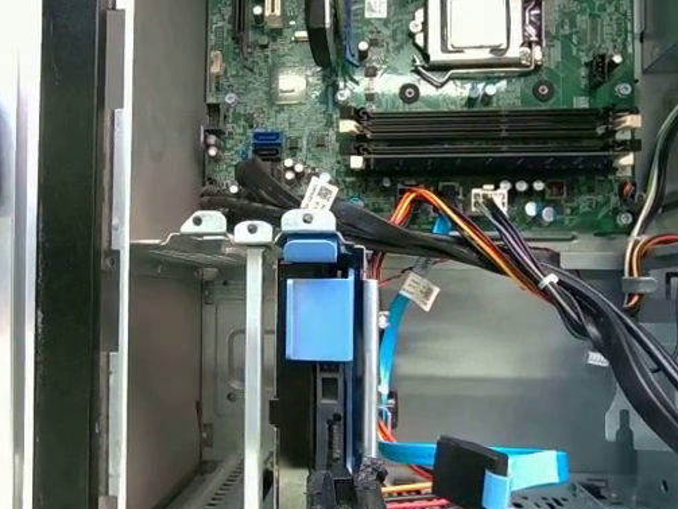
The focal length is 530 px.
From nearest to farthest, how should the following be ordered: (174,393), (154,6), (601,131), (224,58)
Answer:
(154,6) < (174,393) < (601,131) < (224,58)

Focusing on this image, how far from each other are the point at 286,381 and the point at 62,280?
3.00 inches

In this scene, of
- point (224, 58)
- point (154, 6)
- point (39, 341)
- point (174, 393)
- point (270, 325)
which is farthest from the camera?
point (224, 58)

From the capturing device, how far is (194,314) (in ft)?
1.021

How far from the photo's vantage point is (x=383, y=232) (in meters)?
0.247

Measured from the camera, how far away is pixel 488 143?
1.010ft

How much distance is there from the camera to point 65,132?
160 millimetres

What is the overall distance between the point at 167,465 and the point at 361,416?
0.124 m

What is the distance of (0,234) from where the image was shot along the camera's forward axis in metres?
0.339

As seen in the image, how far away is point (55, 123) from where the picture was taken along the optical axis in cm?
16.1

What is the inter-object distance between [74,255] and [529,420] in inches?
10.59

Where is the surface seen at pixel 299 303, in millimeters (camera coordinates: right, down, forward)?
(-13, 16, 169)

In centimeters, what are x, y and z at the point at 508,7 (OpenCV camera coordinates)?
(9.6, -14.0, 31.5)

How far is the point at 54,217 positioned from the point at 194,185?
5.66 inches

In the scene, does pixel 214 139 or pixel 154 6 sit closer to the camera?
pixel 154 6

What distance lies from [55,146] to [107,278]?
0.043 m

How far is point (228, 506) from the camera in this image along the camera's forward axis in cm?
23.1

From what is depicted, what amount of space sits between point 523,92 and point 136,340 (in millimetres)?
249

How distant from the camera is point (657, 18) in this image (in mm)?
311

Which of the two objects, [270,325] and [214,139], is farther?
[214,139]

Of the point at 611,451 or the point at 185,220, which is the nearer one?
the point at 185,220

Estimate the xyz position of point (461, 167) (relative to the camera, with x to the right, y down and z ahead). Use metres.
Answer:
(0.067, -0.047, 0.297)

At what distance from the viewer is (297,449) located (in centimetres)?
17.1
